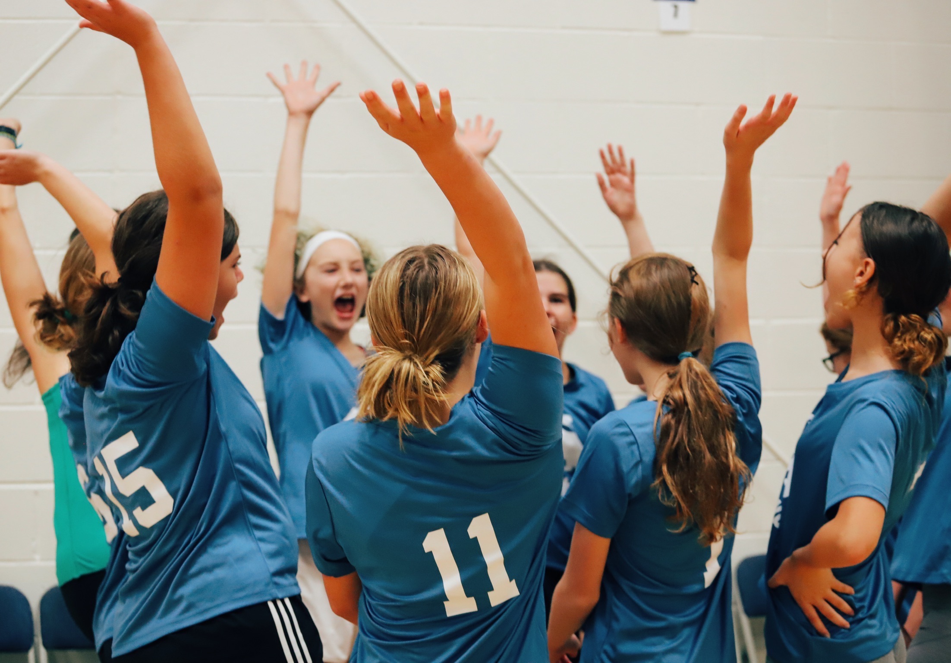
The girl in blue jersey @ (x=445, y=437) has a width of 0.37 metres.
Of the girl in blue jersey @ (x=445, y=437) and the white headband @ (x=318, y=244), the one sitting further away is the white headband.
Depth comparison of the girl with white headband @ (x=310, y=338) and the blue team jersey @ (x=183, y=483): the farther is the girl with white headband.
